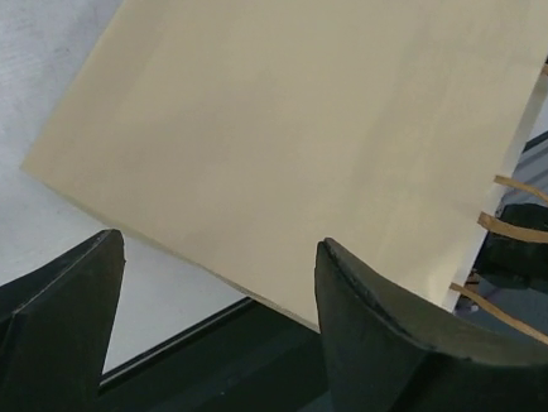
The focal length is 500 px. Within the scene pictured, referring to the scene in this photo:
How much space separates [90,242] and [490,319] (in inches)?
26.59

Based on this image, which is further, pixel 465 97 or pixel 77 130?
pixel 77 130

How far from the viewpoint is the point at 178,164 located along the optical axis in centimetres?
29.1

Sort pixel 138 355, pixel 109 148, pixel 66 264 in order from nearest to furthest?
pixel 66 264 → pixel 109 148 → pixel 138 355

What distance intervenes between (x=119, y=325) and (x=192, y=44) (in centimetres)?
25.7

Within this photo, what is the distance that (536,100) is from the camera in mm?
254

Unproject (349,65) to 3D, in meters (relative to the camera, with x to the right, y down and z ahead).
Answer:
(0.041, -0.077, 0.271)

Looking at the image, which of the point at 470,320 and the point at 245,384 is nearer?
the point at 245,384

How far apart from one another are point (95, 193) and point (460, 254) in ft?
0.70

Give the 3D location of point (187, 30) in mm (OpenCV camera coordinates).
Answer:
(-57, -116, 322)

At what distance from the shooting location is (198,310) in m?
0.47

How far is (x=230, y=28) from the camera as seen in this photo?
309 millimetres

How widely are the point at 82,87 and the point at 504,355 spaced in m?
0.34

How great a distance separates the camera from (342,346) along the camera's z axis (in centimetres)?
11.0

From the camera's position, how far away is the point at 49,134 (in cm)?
35.0

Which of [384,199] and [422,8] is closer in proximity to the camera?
[384,199]

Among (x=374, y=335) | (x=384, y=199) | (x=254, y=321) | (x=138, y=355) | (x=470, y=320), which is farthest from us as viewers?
(x=470, y=320)

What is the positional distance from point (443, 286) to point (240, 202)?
10.9 centimetres

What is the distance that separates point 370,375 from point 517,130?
186 mm

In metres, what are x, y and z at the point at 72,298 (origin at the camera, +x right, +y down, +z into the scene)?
(-0.043, 0.020, 0.103)

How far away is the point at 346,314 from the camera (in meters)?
0.10

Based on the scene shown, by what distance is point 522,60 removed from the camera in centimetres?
24.0

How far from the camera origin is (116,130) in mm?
319
